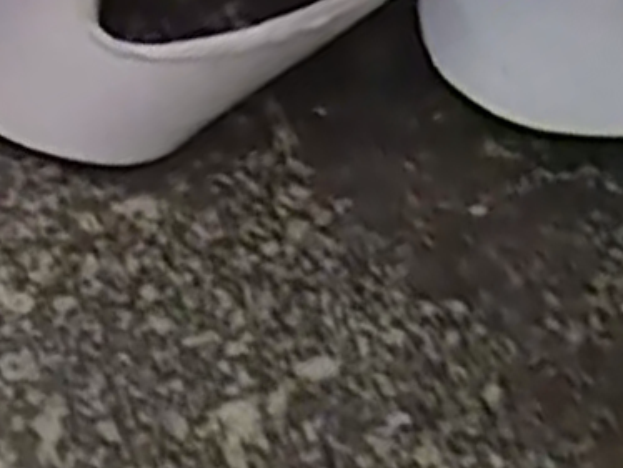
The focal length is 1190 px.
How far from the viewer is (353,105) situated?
1.421 ft

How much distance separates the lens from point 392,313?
14.90 inches

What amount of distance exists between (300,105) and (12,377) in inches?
5.78

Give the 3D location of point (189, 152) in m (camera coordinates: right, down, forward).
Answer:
(-0.042, -0.028, 0.409)

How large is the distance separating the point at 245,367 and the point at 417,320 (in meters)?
0.056

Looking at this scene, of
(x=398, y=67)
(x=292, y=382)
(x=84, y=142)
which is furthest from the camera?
(x=398, y=67)

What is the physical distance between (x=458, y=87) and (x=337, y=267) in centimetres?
9.0

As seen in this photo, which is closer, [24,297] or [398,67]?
[24,297]

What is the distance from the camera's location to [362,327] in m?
0.374

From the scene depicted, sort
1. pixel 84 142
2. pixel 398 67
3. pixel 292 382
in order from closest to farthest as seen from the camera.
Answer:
pixel 292 382
pixel 84 142
pixel 398 67

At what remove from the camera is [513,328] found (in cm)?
37.9

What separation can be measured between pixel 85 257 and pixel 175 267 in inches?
1.16

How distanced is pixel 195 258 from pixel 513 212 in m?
0.108

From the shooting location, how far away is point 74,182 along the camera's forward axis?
400 mm

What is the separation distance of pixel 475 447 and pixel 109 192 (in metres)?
0.146

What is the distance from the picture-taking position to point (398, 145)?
1.385 ft

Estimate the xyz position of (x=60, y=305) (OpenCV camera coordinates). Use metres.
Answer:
(-0.078, 0.022, 0.368)

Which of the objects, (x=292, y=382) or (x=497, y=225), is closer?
(x=292, y=382)

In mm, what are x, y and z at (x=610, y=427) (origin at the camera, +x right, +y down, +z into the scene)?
(87, 57, 361)

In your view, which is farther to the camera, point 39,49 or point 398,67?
point 398,67

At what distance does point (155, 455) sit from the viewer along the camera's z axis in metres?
0.340

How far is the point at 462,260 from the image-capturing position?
15.50 inches

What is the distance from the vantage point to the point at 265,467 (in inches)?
13.45
